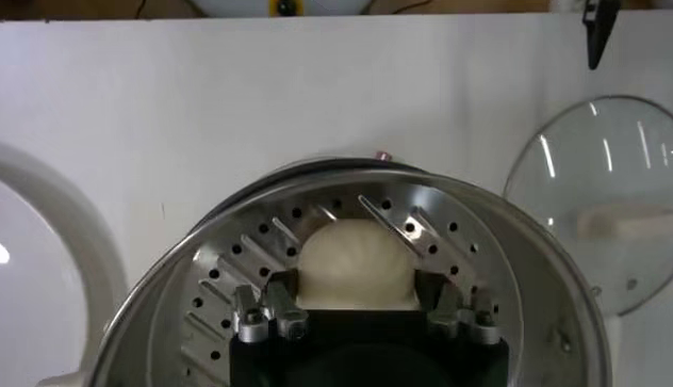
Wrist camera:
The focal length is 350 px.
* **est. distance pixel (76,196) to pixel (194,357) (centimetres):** 22.6
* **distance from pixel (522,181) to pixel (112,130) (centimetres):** 45.4
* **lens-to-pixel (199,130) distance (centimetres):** 35.9
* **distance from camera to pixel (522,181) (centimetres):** 41.3
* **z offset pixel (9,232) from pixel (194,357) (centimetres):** 9.6
